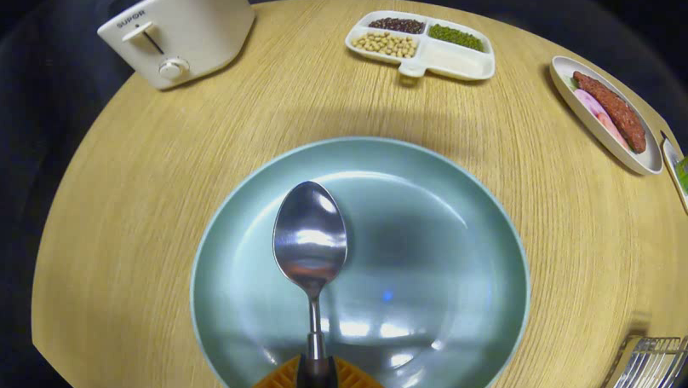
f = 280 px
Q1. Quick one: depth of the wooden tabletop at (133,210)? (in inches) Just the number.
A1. 8.9

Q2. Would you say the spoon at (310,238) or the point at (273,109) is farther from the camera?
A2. point at (273,109)

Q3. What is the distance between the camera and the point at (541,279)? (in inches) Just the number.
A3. 6.5

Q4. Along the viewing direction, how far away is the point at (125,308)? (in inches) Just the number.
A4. 7.1

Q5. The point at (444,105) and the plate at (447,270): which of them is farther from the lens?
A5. point at (444,105)

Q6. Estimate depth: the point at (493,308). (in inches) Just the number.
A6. 5.8

